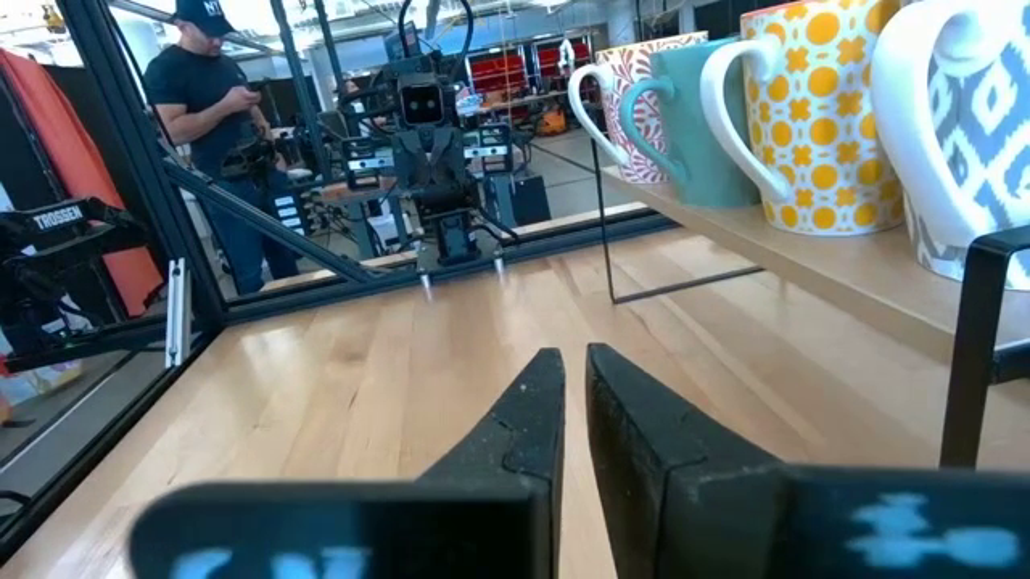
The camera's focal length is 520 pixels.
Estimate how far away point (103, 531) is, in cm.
37.8
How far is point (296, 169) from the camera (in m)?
2.312
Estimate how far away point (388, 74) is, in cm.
57.8
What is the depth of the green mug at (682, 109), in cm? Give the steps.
True size ~ 9.4 cm
Edges: (675, 50), (695, 205)
Size in pixels = sqrt((695 - 675)**2 + (205 - 50)**2) = 156 px
Depth = focal length * true size / size in pixels = 520 * 9.4 / 156 = 31.3 cm
